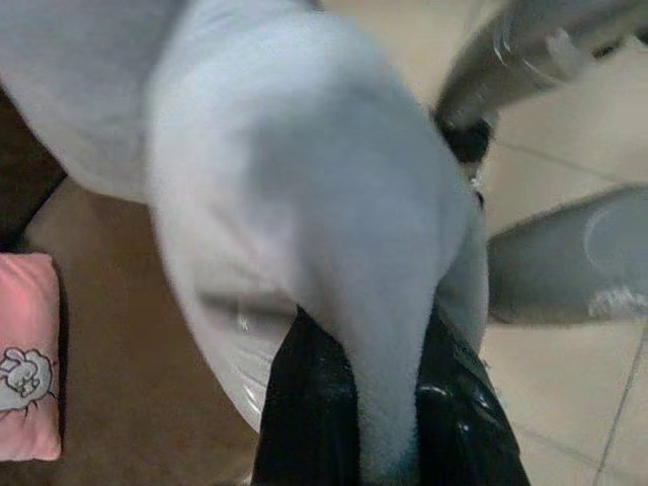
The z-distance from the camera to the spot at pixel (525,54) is 14.5 inches.
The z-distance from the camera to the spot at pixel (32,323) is 20.3 inches.
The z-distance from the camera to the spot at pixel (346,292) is 2.5 inches.
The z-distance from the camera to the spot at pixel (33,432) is 20.0 inches.
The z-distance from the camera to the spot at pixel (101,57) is 13.5 inches.
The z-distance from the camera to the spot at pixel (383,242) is 2.6 inches.
